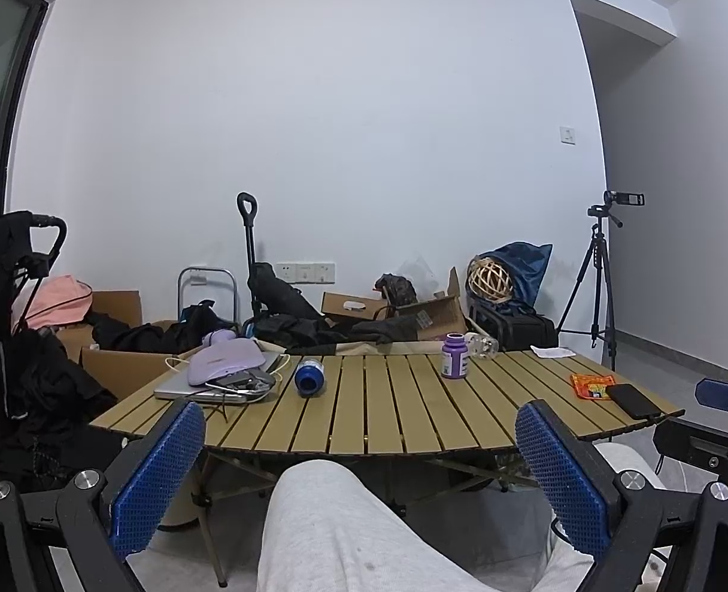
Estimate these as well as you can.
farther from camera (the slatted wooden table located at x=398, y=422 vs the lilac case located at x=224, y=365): The lilac case.
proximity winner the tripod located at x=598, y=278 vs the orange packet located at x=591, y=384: The orange packet.
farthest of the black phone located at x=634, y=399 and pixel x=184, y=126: Pixel x=184, y=126.
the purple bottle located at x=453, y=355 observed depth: 83.5 cm.
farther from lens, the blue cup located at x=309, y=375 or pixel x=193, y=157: Pixel x=193, y=157.
